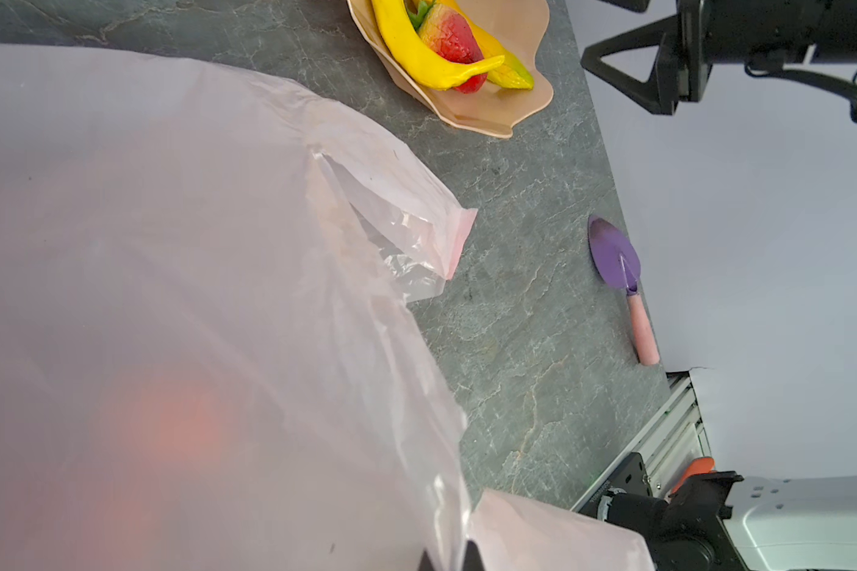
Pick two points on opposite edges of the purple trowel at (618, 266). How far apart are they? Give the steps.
Physical size ≈ 19.9 cm
Opposite edges: (595, 215), (657, 350)
Size in the image = sqrt((657 - 595)^2 + (350 - 215)^2) = 149 px
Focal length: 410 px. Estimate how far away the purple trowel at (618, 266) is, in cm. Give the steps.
Depth = focal length * physical size / size in the image = 410 * 19.9 / 149 = 54.8 cm
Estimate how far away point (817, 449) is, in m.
0.593
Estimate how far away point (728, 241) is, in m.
0.574
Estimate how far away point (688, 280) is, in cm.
62.1
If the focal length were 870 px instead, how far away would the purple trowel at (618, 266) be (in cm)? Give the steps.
Depth = focal length * physical size / size in the image = 870 * 19.9 / 149 = 116.2 cm
